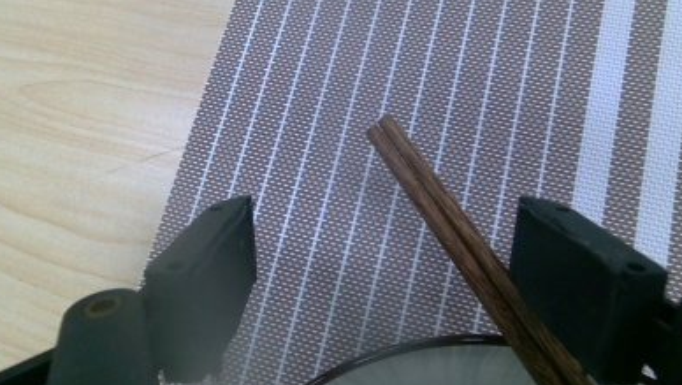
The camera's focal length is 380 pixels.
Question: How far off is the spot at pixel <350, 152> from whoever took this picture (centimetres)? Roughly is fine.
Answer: About 15cm.

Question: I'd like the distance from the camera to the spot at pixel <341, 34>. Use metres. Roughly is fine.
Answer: It's roughly 0.16m from the lens.

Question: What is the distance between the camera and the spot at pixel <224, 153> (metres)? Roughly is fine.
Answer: Somewhere near 0.16m.

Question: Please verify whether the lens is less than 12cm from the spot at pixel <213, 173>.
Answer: no

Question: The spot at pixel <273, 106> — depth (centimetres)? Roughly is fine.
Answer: 16cm or so.

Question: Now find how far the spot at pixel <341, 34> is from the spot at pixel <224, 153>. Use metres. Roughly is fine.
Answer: Estimated: 0.07m.

